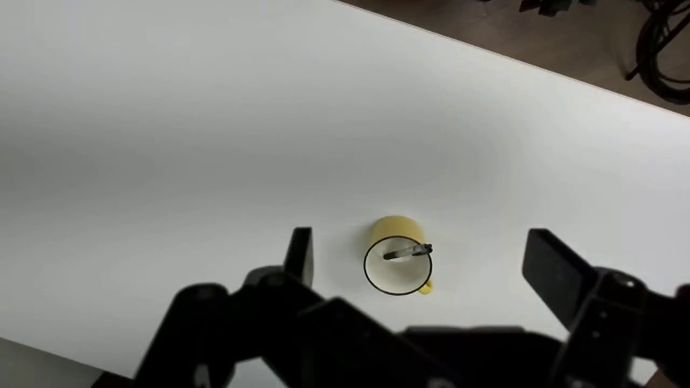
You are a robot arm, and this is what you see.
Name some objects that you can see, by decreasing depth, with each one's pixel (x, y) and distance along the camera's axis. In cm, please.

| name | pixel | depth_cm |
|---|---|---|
| black cable | [656, 28] | 116.8 |
| yellow enamel mug | [408, 275] | 59.4 |

